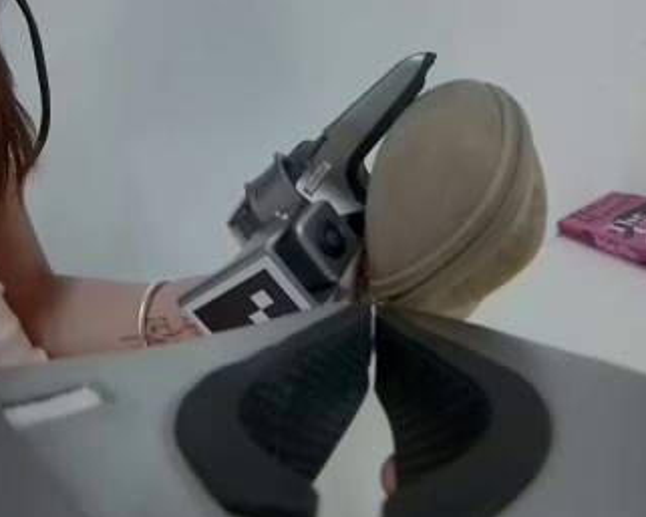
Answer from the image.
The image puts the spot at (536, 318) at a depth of 14.9 inches.
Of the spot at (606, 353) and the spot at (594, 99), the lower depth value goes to the spot at (606, 353).
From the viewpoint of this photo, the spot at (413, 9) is 15.5 inches away.
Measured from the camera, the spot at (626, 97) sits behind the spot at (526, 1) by 2.3 inches.
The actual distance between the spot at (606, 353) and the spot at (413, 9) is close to 23.5 inches.
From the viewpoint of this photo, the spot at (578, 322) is 13.0 inches away.
